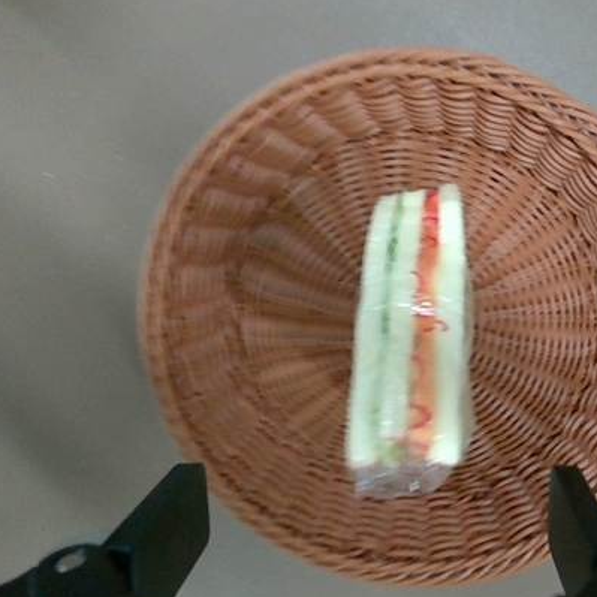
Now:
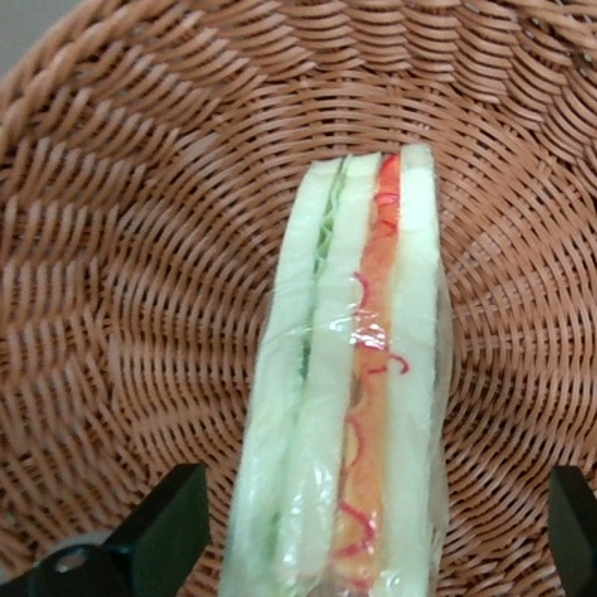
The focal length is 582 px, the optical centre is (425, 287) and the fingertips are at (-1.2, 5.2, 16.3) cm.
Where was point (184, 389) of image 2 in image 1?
[292, 350]
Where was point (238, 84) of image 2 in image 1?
[329, 144]
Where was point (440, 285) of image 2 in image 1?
[466, 277]
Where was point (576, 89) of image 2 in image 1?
[553, 146]
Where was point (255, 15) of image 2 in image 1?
[343, 105]
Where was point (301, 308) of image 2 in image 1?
[380, 293]
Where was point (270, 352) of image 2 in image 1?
[364, 320]
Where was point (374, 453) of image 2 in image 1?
[429, 375]
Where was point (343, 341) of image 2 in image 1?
[407, 312]
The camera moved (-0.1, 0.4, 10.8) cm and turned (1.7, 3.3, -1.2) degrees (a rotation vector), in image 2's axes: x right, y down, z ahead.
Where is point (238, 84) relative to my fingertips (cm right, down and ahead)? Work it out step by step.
Match in image 1: (329, 144)
Lens distortion: small
Without the rotation = (329, 144) rotated by (-1.7, -3.3, 1.2) degrees = (298, 158)
Parallax in y = 158 - 84 = 74 px
Pixels from centre = 158 - 287 = -129 px
Depth = (focal length * move down - pixels from centre * move ahead) / parallax = (582 * 0.4 - (-129) * 10.8) / 74 = (232.8 - (-1393.2)) / 74 = 1626 / 74 = 22.0 cm
Right of the camera = (x - centre x) * depth / focal length = (238 - 425) * 22.0 / 582 = -7.1 cm
Down from the camera = (y - centre y) * depth / focal length = (84 - 287) * 22.0 / 582 = -7.7 cm
Offset = (right, down, depth) - fingertips = (-7.1, -7.7, 22.0) - (-1.2, 5.2, 16.3) = (-5.9, -12.9, 5.7) cm
Would the fingertips close on that exact spot? no
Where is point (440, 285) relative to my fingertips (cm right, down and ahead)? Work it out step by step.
Match in image 1: (466, 277)
Lens distortion: small, but the point shifts too little to triangulate reliably
Depth ~ 18.4 cm
Right of the camera = (x - centre x) * depth / focal length = (440 - 425) * 18.4 / 582 = 0.5 cm
Down from the camera = (y - centre y) * depth / focal length = (285 - 287) * 18.4 / 582 = -0.1 cm
Offset = (right, down, depth) - fingertips = (0.5, -0.1, 18.4) - (-1.2, 5.2, 16.3) = (1.7, -5.3, 2.1) cm
Would the fingertips close on that exact spot? no
